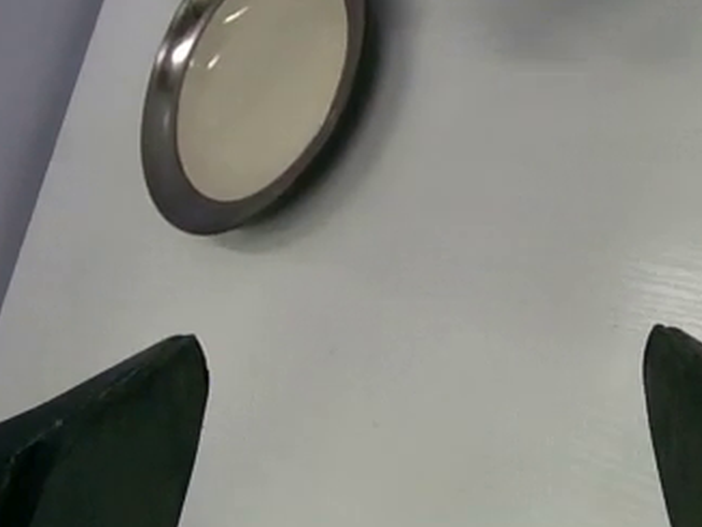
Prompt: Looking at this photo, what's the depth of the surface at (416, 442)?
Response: about 42.7 cm

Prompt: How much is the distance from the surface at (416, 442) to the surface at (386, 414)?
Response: about 2.6 cm

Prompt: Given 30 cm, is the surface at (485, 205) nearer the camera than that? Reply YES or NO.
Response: NO

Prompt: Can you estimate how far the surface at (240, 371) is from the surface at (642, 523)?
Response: about 27.7 cm

